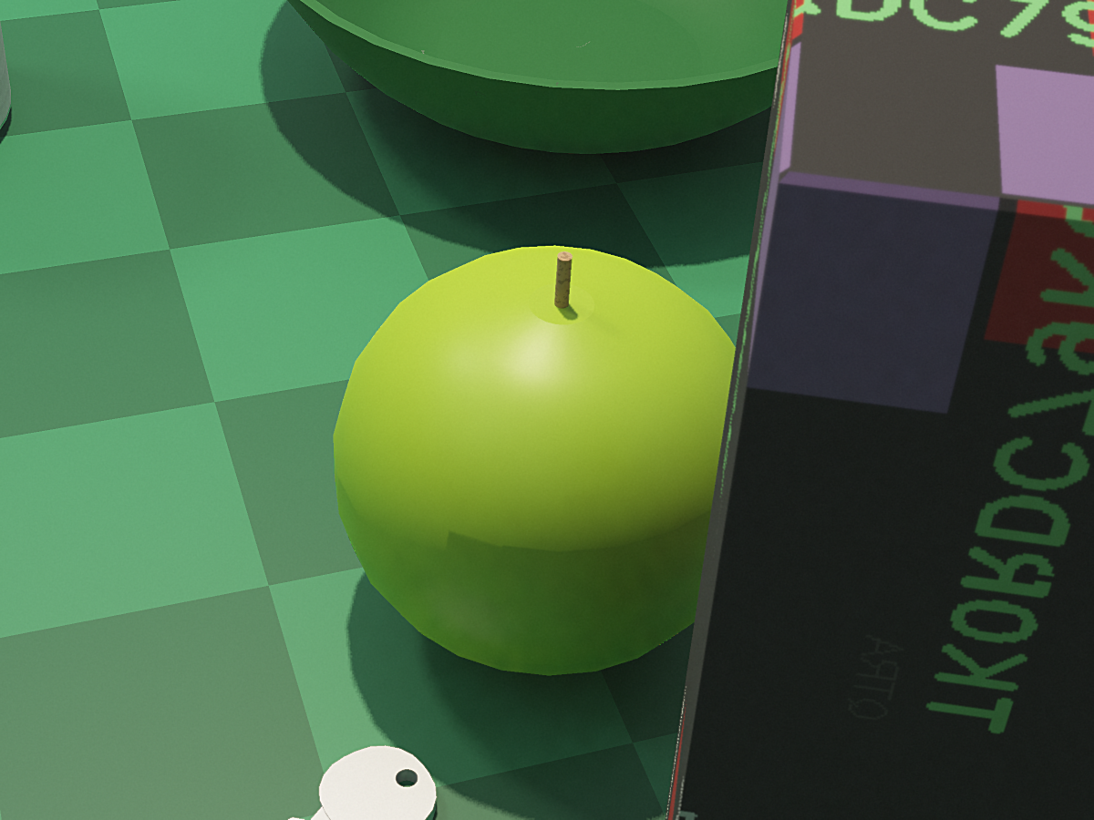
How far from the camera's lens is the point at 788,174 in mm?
175

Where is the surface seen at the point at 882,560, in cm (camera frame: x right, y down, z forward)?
(3.5, 1.6, 20.4)

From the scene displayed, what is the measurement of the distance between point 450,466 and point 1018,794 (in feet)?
0.414

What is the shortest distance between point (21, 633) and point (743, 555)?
0.671 ft

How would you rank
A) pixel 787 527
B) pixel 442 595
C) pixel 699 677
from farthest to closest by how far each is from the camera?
pixel 442 595, pixel 699 677, pixel 787 527

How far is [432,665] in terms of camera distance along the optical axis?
0.370 meters

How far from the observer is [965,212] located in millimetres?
174

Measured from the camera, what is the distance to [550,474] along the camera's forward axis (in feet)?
1.055

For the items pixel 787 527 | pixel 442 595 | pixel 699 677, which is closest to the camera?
pixel 787 527

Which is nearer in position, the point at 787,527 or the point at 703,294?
the point at 787,527

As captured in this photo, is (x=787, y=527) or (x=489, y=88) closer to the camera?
(x=787, y=527)

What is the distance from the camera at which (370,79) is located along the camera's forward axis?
0.469 m

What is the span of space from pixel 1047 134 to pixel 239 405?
26.5 cm

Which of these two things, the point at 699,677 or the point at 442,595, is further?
the point at 442,595

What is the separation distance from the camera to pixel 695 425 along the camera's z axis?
0.331m

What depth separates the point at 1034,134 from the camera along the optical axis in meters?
0.181

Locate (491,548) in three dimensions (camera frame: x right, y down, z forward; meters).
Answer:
(-0.009, 0.023, 0.325)

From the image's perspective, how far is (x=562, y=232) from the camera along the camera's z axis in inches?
18.59

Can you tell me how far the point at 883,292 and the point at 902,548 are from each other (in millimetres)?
33

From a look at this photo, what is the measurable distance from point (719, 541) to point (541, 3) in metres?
0.352

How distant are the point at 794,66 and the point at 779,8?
349 millimetres

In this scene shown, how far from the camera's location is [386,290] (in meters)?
0.452

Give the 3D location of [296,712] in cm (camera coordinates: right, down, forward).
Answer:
(-4.6, 5.5, 36.0)
